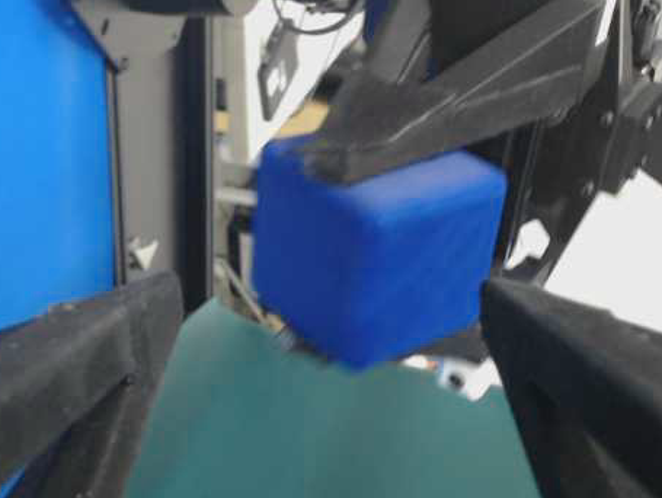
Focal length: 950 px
For the log: distance between the block at [379, 252] and the spot at pixel [528, 48] in metres? Just the number.
0.064
From where this photo was taken, how far away is the block at [379, 252] in metres? Just the number.
0.178
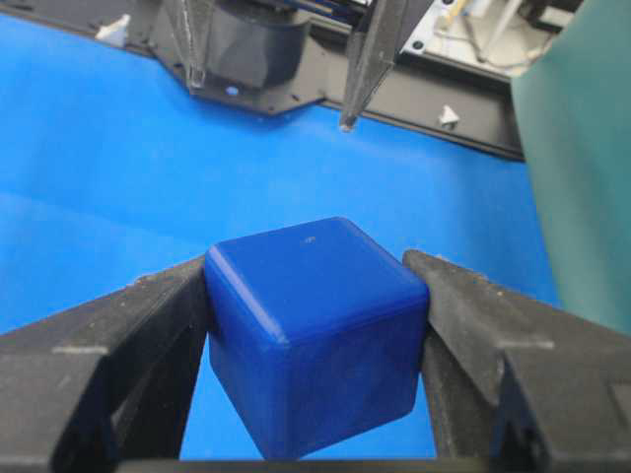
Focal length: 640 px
For the log: distance between the spot at pixel [608, 169] and the spot at pixel [319, 23] in metres? Just the number.
0.381
From where this photo was taken, how far away is the spot at pixel [184, 406] in metres? Just the number.
0.133
